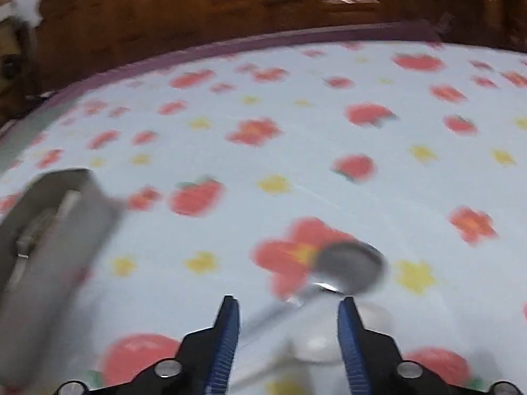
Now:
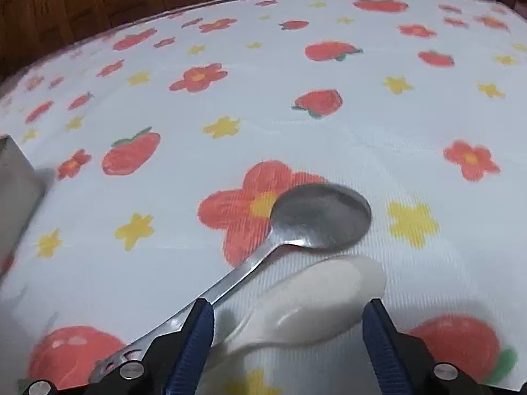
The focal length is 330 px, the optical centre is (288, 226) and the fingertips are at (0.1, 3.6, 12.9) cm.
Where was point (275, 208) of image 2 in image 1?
[313, 258]
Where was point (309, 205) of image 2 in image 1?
[340, 258]
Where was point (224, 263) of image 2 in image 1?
[272, 297]
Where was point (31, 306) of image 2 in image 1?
[105, 314]
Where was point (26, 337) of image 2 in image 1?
[99, 338]
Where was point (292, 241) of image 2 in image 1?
[325, 285]
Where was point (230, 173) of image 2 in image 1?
[278, 224]
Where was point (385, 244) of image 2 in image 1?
[392, 292]
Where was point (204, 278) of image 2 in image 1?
[254, 307]
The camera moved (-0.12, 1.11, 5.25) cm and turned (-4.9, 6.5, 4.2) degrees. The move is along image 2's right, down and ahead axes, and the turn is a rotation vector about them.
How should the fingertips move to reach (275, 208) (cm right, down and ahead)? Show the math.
In image 1: (313, 258)
Lens distortion: small
Without the rotation = (313, 258) rotated by (4.9, -6.5, -4.2) degrees = (277, 229)
Disparity in y = 229 − 208 = 21 px
Pixels from centre = 229 − 226 = 3 px
Depth = (focal length × move down − pixels from centre × move ahead) / disparity = (330 × 1.11 − 3 × 5.25) / 21 = (366.3 − 15.75) / 21 = 350.55 / 21 = 16.7 cm
Right of the camera = (x − centre x) × depth / focal length = (275 − 288) × 16.7 / 330 = -0.7 cm
Down from the camera = (y − centre y) × depth / focal length = (208 − 226) × 16.7 / 330 = -0.9 cm
From the fingertips = (right, down, depth) − fingertips = (-0.7, -0.9, 16.7) − (0.1, 3.6, 12.9) = (-0.8, -4.5, 3.8) cm
Would closing now pinch that exact spot? no
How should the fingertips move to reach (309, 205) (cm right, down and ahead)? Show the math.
In image 1: (340, 258)
Lens distortion: small
Without the rotation = (340, 258) rotated by (4.9, -6.5, -4.2) degrees = (303, 227)
Disparity in y = 227 − 205 = 22 px
Pixels from centre = 227 − 226 = 1 px
Depth = (focal length × move down − pixels from centre × move ahead) / disparity = (330 × 1.11 − 1 × 5.25) / 22 = (366.3 − 5.25) / 22 = 361.05 / 22 = 16.4 cm
Right of the camera = (x − centre x) × depth / focal length = (309 − 288) × 16.4 / 330 = 1.0 cm
Down from the camera = (y − centre y) × depth / focal length = (205 − 226) × 16.4 / 330 = -1.0 cm
From the fingertips = (right, down, depth) − fingertips = (1.0, -1.0, 16.4) − (0.1, 3.6, 12.9) = (0.9, -4.6, 3.5) cm
Would closing now pinch that exact spot? no
